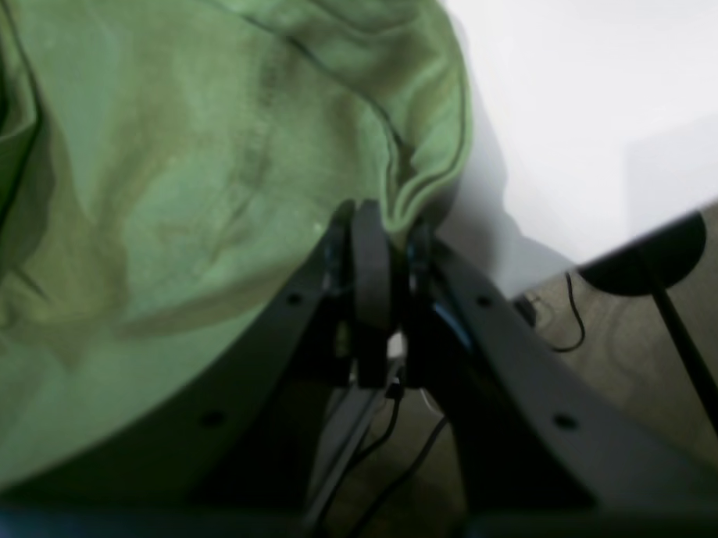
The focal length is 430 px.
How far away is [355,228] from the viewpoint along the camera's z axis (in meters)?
0.104

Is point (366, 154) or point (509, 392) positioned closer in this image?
point (509, 392)

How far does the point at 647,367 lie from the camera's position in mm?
755

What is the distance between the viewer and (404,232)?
103 mm

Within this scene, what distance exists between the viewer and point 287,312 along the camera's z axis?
8.1 centimetres

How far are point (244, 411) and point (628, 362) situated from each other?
89.1 cm

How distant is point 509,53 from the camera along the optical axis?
10.4 centimetres

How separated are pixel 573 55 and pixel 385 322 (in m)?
0.078

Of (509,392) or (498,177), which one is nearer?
(509,392)

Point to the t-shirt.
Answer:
(159, 182)

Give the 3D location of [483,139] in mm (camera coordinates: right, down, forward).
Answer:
(34, -35, 114)

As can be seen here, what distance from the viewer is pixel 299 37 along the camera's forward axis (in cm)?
12.2

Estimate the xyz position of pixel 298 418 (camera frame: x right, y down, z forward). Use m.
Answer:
(-0.011, 0.026, 0.076)

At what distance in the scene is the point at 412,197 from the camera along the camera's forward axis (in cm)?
10.4

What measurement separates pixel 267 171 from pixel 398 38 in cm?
5.7

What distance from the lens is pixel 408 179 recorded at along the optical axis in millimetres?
107

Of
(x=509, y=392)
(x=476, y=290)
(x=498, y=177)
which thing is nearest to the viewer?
(x=509, y=392)

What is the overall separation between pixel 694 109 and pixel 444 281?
72 millimetres
